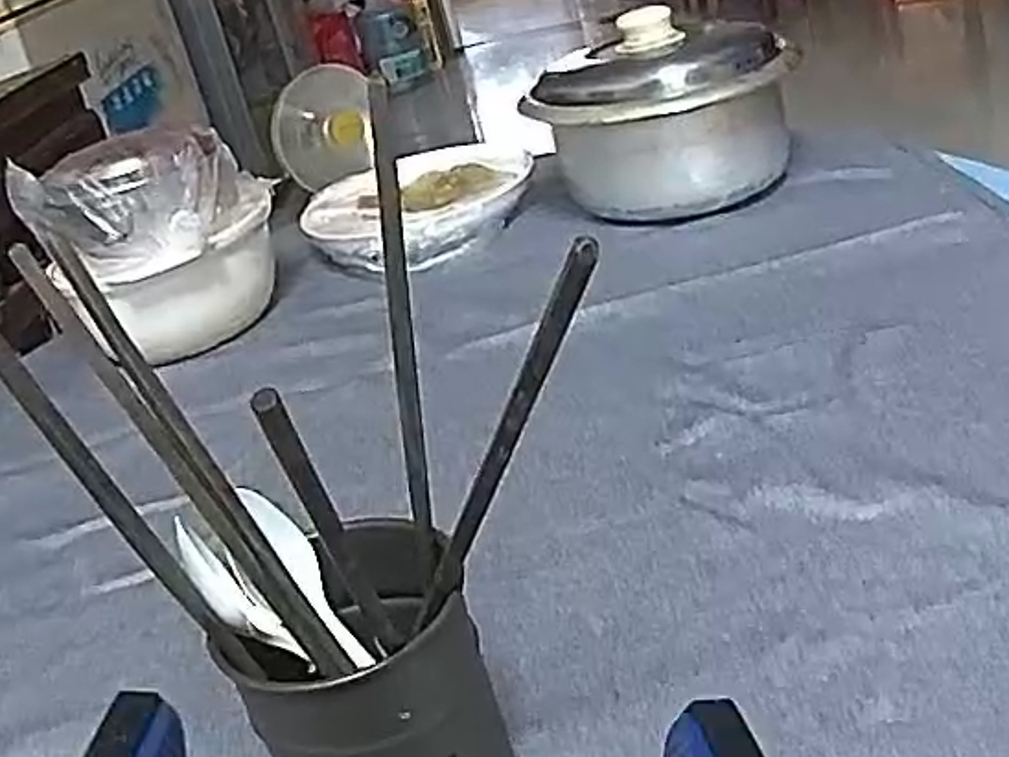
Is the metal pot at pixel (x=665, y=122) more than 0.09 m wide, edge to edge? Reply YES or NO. YES
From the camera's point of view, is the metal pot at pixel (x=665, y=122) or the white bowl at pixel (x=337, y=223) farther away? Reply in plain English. Out of the white bowl at pixel (x=337, y=223) and the metal pot at pixel (x=665, y=122), the one further from the camera is the white bowl.
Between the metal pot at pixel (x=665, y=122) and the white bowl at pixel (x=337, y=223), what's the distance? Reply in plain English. Going straight from the metal pot at pixel (x=665, y=122) to the white bowl at pixel (x=337, y=223) covers 29.1 cm.
